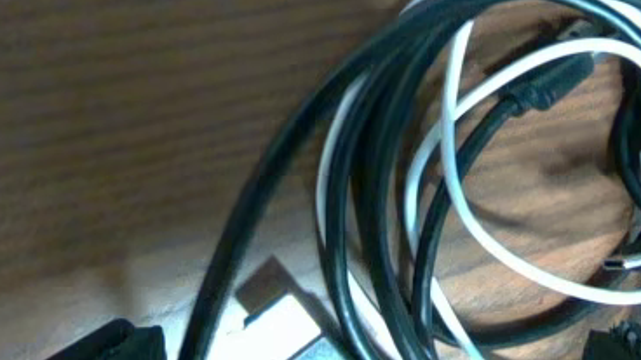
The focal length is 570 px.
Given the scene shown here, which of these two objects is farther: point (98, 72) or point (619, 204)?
point (619, 204)

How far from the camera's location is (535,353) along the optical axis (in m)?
0.15

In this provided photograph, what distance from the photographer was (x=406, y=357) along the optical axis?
0.433 ft

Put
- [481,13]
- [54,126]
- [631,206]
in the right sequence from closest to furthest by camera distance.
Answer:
[54,126]
[481,13]
[631,206]

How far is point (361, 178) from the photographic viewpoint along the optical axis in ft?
0.43

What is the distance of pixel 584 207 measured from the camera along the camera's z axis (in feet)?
0.50

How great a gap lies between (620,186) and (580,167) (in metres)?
0.02

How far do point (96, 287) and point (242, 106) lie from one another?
1.88 inches

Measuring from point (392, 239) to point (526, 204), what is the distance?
0.04 m

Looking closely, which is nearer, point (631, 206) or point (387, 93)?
point (387, 93)

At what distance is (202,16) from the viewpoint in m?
0.12

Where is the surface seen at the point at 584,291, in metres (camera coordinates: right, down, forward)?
(0.069, 0.029, 0.142)

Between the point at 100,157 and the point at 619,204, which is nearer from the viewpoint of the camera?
the point at 100,157

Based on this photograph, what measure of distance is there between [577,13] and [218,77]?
3.79 inches

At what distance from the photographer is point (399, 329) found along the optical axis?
13.1 cm

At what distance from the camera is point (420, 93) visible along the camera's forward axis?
136 millimetres

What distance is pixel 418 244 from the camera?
0.14 metres

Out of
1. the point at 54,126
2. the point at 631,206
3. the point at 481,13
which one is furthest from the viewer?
the point at 631,206

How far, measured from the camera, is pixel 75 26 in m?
0.11

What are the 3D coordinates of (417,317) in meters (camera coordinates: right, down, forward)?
(0.023, 0.033, 0.135)

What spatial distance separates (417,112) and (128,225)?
7.0 cm

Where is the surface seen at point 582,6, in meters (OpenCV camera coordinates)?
(0.065, -0.043, 0.133)

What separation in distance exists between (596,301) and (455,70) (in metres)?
0.07
